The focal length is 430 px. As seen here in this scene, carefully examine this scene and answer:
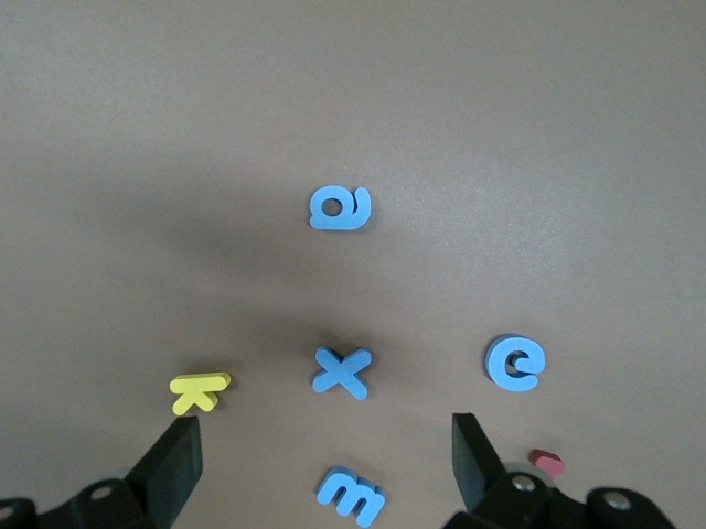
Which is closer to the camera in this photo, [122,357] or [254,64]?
[254,64]

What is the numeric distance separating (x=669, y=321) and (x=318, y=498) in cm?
22.8

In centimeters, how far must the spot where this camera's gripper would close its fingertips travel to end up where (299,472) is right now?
11.7

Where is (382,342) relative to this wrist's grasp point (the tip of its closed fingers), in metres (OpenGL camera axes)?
(0.026, 0.016, -0.084)

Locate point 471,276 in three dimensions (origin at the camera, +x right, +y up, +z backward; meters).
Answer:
(0.066, -0.006, -0.241)

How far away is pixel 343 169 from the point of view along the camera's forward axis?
237mm

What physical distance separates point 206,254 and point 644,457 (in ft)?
0.930

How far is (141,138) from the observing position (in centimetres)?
23.8

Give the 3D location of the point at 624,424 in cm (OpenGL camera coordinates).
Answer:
(15.8, -9.3, -24.8)

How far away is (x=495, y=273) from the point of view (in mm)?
241

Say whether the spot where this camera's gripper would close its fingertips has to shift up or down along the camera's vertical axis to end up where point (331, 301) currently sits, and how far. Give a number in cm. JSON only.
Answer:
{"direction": "up", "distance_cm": 4.0}

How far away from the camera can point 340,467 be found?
256mm

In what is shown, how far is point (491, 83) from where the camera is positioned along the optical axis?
0.229m

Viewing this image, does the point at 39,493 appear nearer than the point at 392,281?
No

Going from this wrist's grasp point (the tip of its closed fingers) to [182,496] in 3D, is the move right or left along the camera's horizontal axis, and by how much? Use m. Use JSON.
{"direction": "left", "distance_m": 0.043}

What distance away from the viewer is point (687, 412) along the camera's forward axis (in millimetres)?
246

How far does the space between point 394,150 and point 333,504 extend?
0.214m

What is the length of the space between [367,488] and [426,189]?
0.178 metres

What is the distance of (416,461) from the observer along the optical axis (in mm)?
255

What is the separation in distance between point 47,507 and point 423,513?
0.234 metres

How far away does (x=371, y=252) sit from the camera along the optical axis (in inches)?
9.52

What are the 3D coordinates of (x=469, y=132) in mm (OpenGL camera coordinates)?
(62, 73, -232)

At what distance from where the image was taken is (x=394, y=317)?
0.246 metres

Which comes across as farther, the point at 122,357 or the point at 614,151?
the point at 122,357

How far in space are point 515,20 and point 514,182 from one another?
0.279 feet
